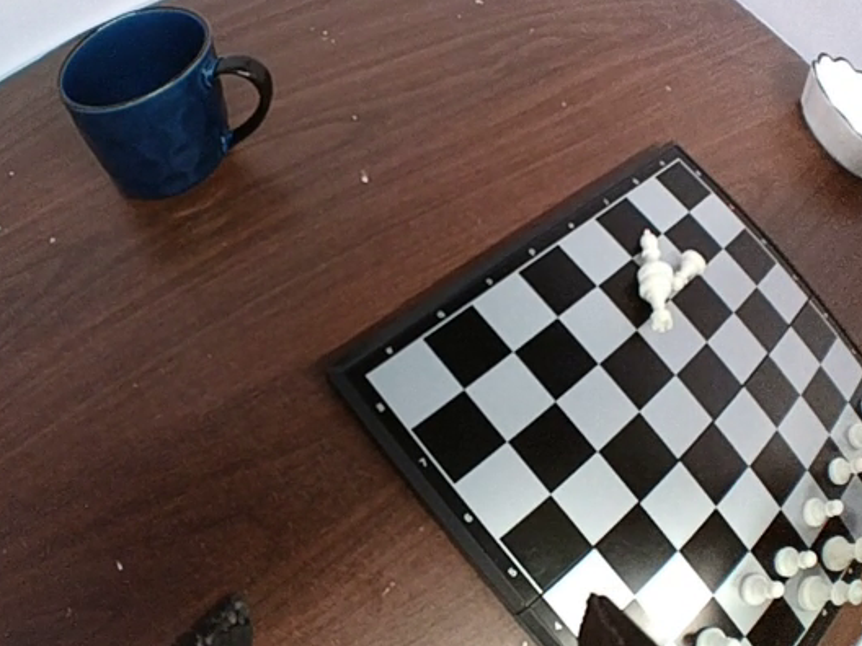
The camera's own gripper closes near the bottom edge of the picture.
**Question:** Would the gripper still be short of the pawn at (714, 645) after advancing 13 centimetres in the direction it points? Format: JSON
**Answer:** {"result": false}

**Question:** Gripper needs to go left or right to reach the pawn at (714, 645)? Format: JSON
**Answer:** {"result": "right"}

